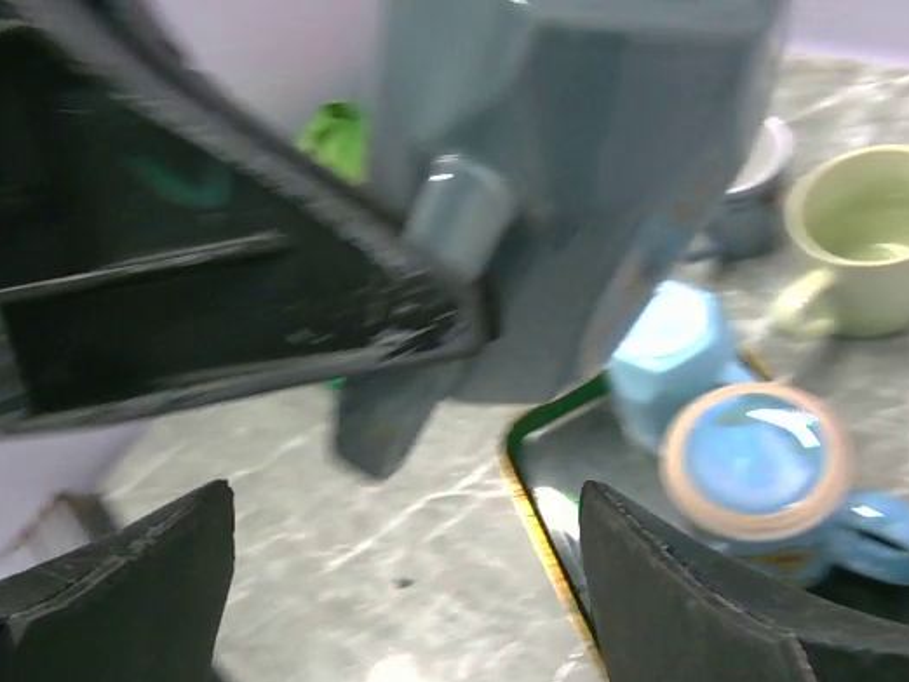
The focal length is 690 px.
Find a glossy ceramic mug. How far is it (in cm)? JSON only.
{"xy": [878, 216], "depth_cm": 44.6}
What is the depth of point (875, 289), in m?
0.39
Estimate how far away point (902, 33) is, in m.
0.52
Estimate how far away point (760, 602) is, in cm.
8.1
